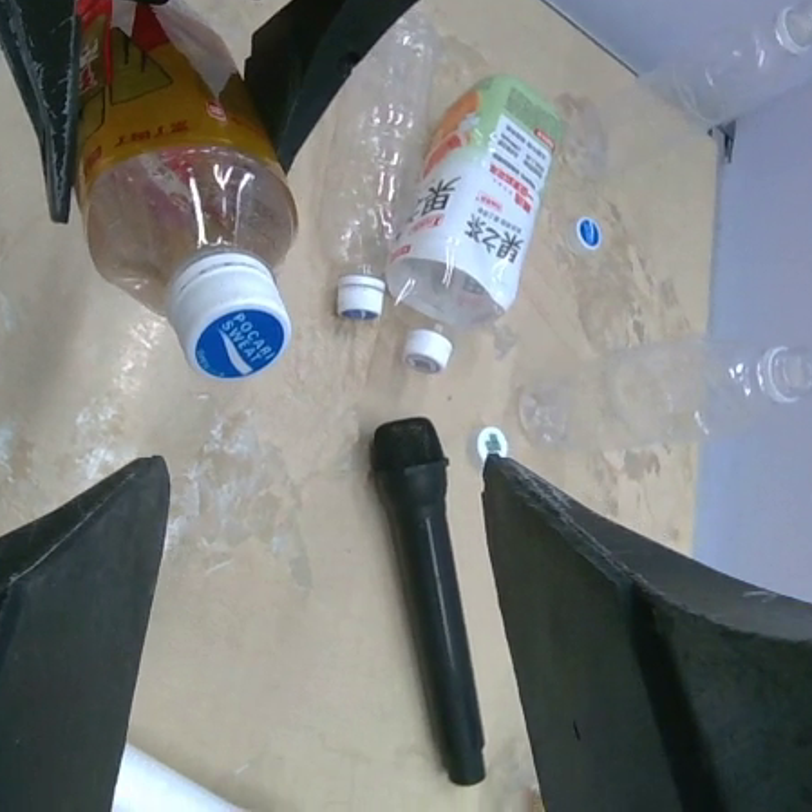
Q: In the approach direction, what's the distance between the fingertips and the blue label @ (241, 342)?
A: Something like 5.0 cm.
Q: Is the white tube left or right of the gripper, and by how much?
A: Probably 8.8 cm to the left.
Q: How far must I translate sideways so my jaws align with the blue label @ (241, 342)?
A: 2.3 cm to the left to line up with the blue label @ (241, 342).
